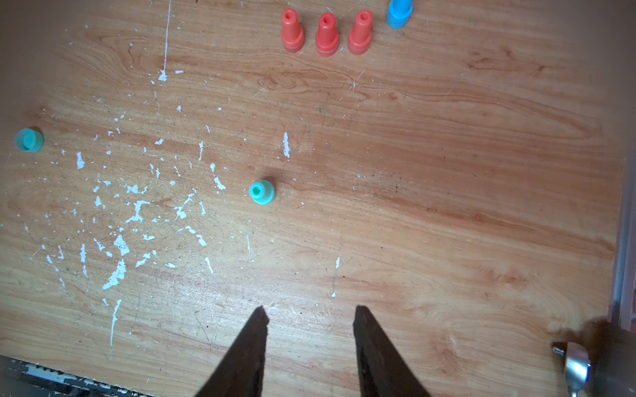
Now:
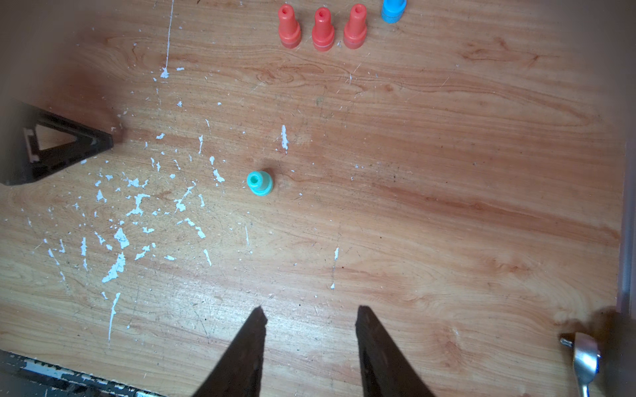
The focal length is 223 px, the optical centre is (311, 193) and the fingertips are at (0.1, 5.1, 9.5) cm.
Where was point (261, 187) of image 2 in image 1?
[263, 197]
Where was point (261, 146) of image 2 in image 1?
[262, 154]
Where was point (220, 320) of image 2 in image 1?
[222, 327]
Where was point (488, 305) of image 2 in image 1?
[485, 314]
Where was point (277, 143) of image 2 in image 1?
[279, 151]
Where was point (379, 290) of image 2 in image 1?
[379, 299]
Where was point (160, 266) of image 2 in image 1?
[161, 273]
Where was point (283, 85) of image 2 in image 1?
[285, 91]
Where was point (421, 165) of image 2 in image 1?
[423, 175]
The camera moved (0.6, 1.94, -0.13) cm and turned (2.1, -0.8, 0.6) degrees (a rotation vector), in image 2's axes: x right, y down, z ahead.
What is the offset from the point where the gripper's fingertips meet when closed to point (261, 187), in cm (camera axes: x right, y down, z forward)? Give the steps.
Match in image 1: (263, 197)
Lens distortion: small
With the camera's turn undone = (263, 197) rotated by (-2.1, 0.8, -0.6) degrees = (266, 206)
Parallax in y = 206 − 187 = 19 px
Pixels from centre = 206 − 193 = 13 px
Depth = (focal length × move down − pixels from centre × move ahead) / parallax = (223 × 1.94 − 13 × (-0.13)) / 19 = (432.62 − (-1.69)) / 19 = 434.31 / 19 = 22.9 cm
Right of the camera = (x − centre x) × depth / focal length = (261 − 311) × 22.9 / 223 = -5.1 cm
Down from the camera = (y − centre y) × depth / focal length = (187 − 193) × 22.9 / 223 = -0.6 cm
From the fingertips = (right, down, depth) − fingertips = (-5.1, -0.6, 22.9) − (0.1, 5.1, 9.5) = (-5.2, -5.7, 13.4) cm
Between the fingers? no
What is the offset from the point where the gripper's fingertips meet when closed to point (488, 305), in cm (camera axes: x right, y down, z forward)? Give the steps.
Match in image 1: (485, 314)
Lens distortion: small
With the camera's turn undone = (485, 314) rotated by (-2.1, 0.8, -0.6) degrees = (495, 324)
Parallax in y = 324 − 305 = 19 px
Pixels from centre = 324 − 193 = 131 px
Depth = (focal length × move down − pixels from centre × move ahead) / parallax = (223 × 1.94 − 131 × (-0.13)) / 19 = (432.62 − (-17.03)) / 19 = 449.65 / 19 = 23.7 cm
Right of the camera ≈ 18.8 cm
Down from the camera ≈ 11.1 cm
From the fingertips = (right, down, depth) − fingertips = (18.8, 11.1, 23.7) − (0.1, 5.1, 9.5) = (18.7, 6.0, 14.2) cm
Between the fingers? no
